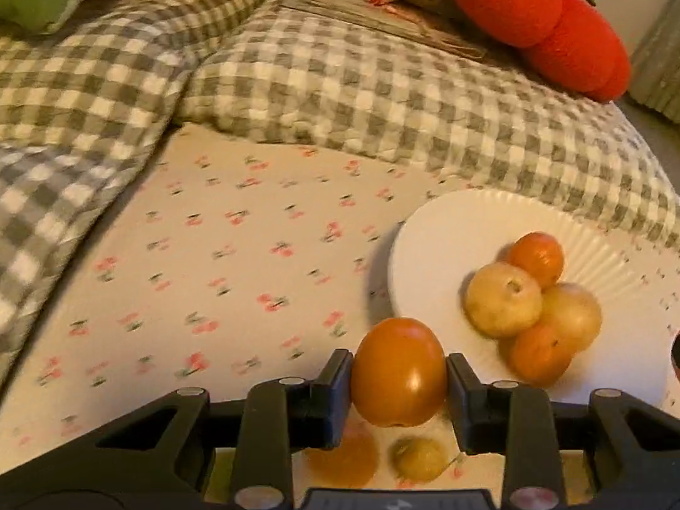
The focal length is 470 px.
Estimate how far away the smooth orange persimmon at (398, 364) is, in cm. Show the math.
Actual size ≈ 3.4 cm
Endpoints: (398, 317), (398, 426)
Size in the image = 426 − 317 = 109 px
Distance = focal length × actual size / size in the image = 470 × 3.4 / 109 = 14.7 cm
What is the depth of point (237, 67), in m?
0.357
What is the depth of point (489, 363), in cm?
28.3
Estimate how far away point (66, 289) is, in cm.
23.6
